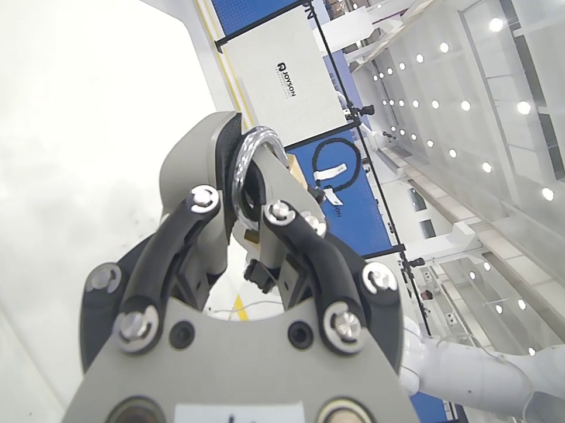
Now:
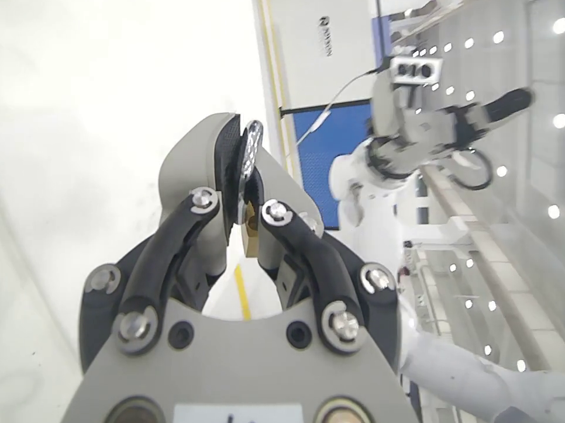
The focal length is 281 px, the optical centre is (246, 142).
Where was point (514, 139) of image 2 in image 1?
[488, 135]
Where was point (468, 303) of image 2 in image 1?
[498, 308]
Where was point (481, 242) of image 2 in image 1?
[490, 241]
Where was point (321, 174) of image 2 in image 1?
hidden
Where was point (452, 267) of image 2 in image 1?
[471, 275]
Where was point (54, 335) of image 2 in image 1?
[44, 399]
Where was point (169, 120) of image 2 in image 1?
[133, 185]
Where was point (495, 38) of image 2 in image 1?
[441, 49]
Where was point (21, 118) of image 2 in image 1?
out of view
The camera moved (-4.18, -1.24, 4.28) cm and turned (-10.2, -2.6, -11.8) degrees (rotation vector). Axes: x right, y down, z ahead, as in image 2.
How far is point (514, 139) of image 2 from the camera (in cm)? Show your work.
Match in image 1: (488, 135)
Lens distortion: too large to triangulate
Estimated depth ≈ 452.7 cm
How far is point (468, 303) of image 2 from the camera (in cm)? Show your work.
Match in image 1: (498, 308)
Lens distortion: too large to triangulate
Estimated depth ≈ 517.7 cm
